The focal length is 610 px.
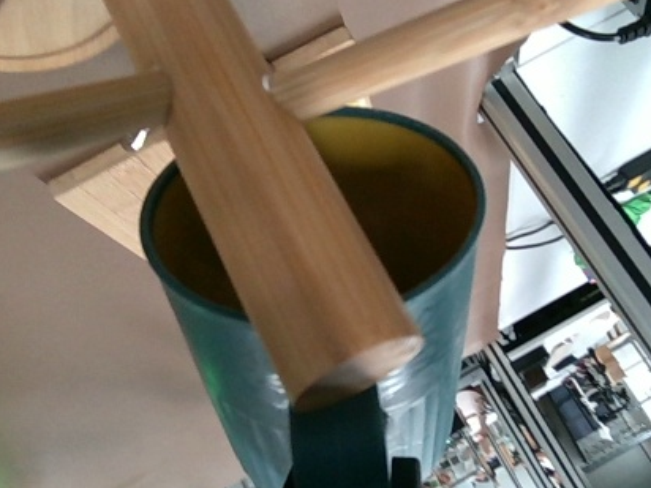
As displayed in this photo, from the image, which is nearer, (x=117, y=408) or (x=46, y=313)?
(x=46, y=313)

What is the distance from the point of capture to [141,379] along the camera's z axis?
0.82 m

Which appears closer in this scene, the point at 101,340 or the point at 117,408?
the point at 101,340

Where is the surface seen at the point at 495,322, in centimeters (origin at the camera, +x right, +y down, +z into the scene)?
(42.4, 19.7, 148.4)

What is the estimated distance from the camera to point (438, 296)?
0.396 ft

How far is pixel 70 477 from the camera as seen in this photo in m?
1.02

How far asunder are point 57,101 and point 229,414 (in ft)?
0.25

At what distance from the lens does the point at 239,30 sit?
0.12 metres

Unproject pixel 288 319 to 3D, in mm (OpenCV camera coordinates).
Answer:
(-6, 12, 97)

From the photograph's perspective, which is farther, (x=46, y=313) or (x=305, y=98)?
(x=46, y=313)

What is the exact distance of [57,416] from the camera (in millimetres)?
792

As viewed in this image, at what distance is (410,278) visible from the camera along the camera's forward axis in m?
0.17

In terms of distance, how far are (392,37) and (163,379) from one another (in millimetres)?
808

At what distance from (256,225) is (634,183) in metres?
1.07

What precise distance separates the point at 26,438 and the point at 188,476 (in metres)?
0.66

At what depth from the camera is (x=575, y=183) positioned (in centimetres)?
52.0

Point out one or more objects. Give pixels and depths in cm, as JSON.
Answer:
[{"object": "cup", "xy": [430, 307], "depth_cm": 12.1}]

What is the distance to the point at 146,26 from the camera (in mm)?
124
